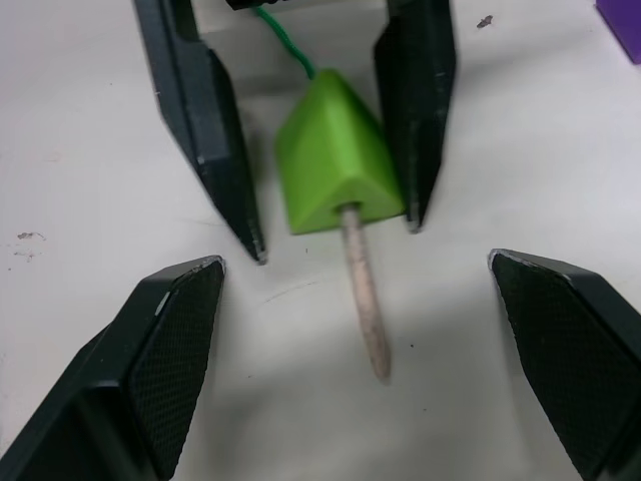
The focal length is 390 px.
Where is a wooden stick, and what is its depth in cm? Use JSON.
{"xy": [373, 328], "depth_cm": 9.5}
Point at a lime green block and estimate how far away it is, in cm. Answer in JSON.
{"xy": [333, 154], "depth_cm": 8.9}
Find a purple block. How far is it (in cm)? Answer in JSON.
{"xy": [624, 22], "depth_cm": 12.6}
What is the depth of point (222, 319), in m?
0.100
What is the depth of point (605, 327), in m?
0.062
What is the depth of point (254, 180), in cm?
11.2
